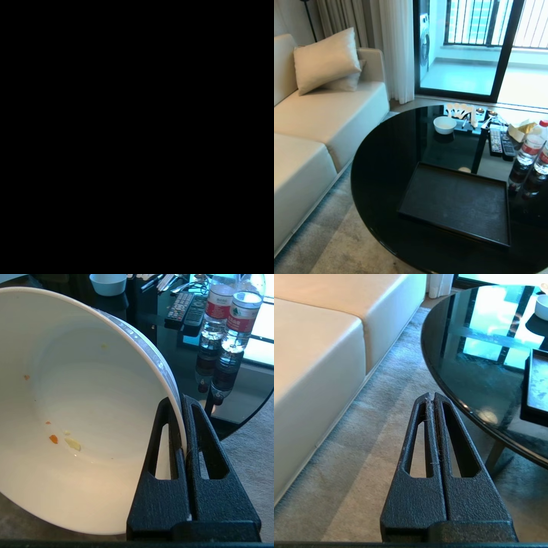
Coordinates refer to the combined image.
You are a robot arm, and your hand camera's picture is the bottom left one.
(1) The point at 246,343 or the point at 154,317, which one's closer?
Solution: The point at 246,343
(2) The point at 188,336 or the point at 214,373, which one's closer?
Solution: The point at 214,373
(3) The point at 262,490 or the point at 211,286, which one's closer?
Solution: The point at 211,286
